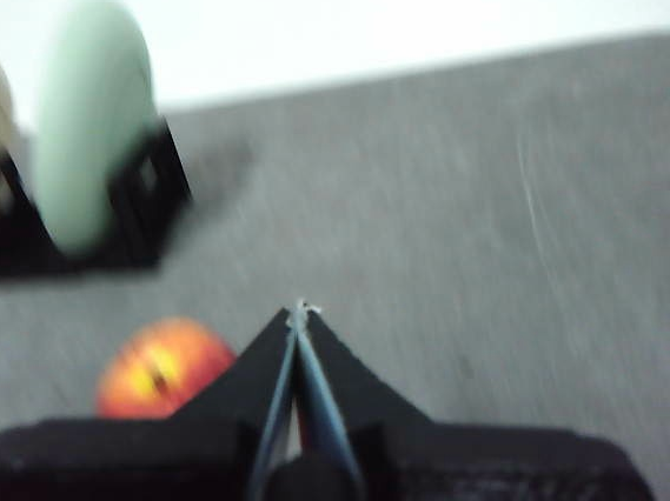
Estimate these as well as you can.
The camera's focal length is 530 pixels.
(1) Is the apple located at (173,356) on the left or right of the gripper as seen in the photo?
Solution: Left!
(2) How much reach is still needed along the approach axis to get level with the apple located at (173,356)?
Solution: I'd say 9.8 cm.
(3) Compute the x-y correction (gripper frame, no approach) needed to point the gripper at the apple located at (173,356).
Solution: Shift 6.1 cm to the left and 8.2 cm down.
